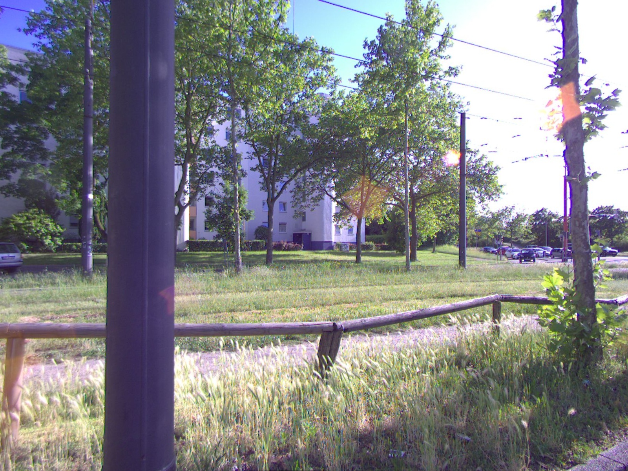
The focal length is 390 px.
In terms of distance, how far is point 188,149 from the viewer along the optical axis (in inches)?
827

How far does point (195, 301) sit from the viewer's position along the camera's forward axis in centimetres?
790

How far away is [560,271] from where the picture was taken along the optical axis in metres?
4.45

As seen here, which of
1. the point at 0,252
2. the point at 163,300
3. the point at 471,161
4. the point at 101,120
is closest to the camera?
the point at 101,120

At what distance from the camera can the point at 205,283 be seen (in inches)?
445

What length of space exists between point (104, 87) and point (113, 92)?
48mm

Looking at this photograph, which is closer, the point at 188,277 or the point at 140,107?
the point at 140,107

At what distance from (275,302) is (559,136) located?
5872 mm

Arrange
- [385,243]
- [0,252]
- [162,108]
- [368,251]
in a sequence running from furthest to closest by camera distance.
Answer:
[385,243]
[368,251]
[0,252]
[162,108]

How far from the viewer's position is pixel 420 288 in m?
11.1

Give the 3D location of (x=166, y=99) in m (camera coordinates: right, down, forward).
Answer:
(-0.76, -0.67, 1.95)

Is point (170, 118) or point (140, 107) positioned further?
point (170, 118)

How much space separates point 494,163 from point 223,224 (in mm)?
24237

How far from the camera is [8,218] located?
30.9 meters

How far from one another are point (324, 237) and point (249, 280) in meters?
40.3

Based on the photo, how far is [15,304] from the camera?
7.84 metres

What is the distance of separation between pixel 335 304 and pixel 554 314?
14.1ft

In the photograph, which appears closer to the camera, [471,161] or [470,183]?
[471,161]

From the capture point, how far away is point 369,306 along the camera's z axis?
8027 mm

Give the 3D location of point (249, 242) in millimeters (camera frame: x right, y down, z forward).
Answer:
(-7508, 770, 44077)

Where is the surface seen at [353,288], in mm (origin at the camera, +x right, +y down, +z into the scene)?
(1092, 1441, 11031)

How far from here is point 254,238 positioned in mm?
44412

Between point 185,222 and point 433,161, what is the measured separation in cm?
2542
